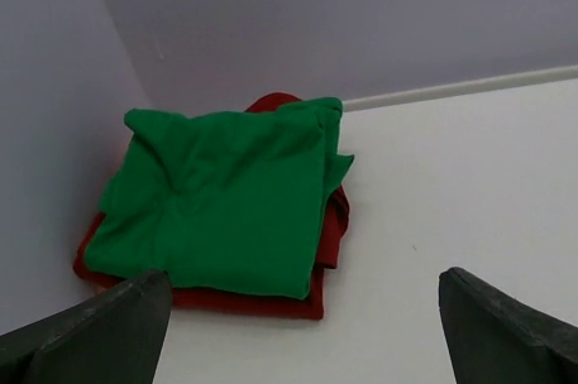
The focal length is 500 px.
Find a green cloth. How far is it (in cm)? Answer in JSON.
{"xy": [214, 200], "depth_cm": 44.9}
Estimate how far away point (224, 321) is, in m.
0.449
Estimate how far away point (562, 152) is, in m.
0.539
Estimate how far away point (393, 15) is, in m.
0.600
